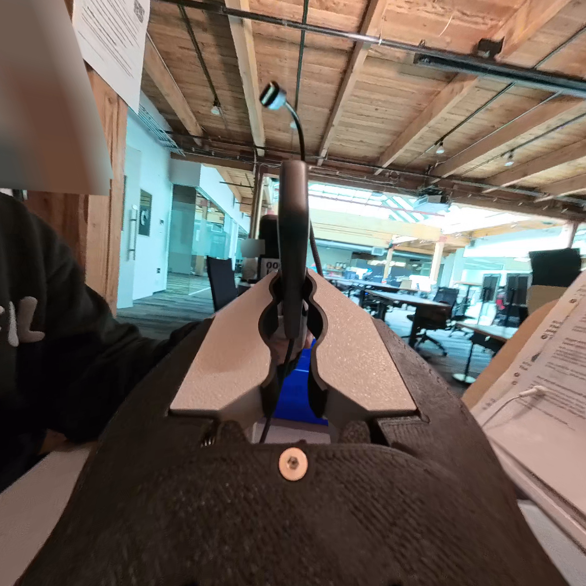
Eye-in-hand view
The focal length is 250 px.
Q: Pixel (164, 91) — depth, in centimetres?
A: 349.6 centimetres
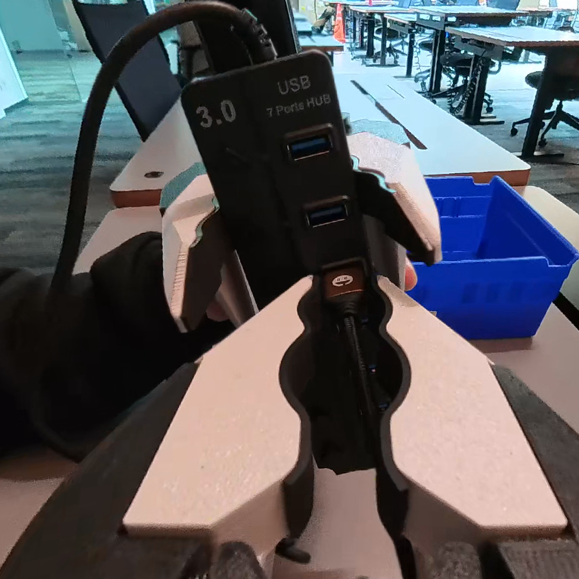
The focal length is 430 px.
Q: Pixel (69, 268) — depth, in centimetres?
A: 23.9 centimetres
